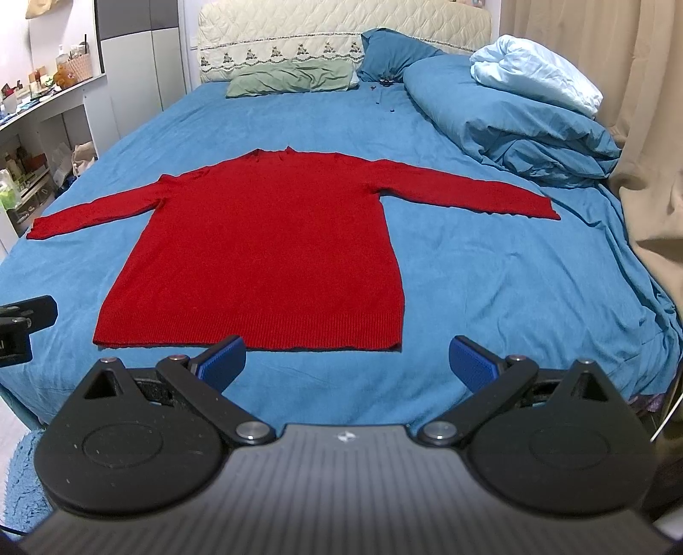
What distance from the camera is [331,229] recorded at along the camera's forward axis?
0.523 metres

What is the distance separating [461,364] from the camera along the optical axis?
114 mm

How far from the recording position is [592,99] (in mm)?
590

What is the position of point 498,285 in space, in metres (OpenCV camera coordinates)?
(0.228, 0.015, 0.445)

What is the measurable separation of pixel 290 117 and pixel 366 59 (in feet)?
2.370

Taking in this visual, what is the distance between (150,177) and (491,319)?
0.840m

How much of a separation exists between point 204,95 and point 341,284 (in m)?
1.519

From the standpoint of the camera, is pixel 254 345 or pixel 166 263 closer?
pixel 254 345

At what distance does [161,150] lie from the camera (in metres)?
0.842

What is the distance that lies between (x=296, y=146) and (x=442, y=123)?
43.4cm

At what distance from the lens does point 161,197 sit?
0.598 m

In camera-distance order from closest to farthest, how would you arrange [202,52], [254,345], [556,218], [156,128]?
[254,345]
[556,218]
[156,128]
[202,52]

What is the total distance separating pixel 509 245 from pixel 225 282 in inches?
18.80

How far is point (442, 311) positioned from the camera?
0.408 m

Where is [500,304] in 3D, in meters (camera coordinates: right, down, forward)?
(0.220, 0.041, 0.421)

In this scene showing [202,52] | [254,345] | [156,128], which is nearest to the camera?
[254,345]

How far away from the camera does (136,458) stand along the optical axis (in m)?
0.043

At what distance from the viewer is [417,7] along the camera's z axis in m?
1.330

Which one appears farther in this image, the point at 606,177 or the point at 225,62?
the point at 225,62

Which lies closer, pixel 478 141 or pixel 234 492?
pixel 234 492

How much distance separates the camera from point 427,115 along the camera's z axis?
97.0cm

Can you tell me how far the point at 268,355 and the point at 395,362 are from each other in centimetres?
14.3

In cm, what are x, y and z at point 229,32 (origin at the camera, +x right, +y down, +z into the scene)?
(-65.0, -133.5, 127.7)
